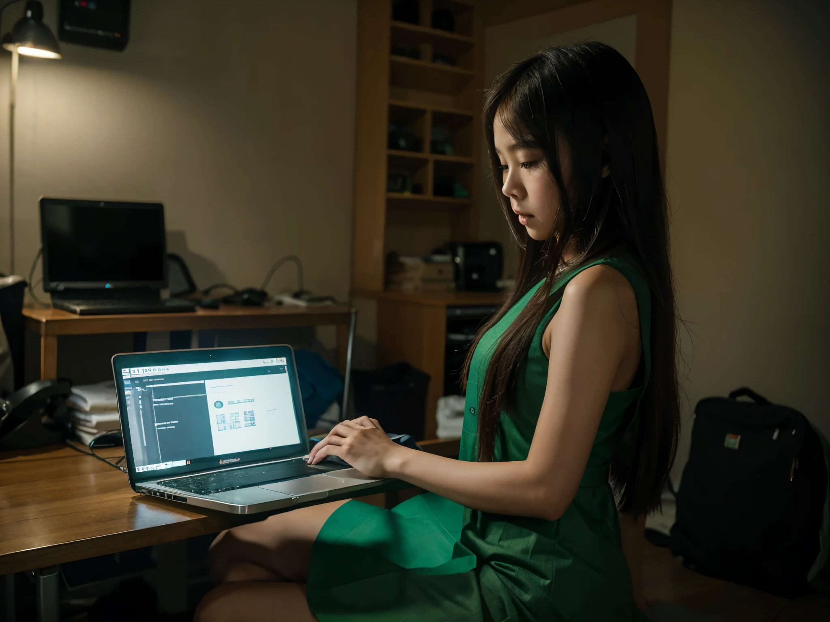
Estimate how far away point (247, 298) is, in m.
2.75
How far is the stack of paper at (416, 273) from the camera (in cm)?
366.8
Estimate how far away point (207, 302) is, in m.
2.52
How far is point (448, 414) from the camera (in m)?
3.05
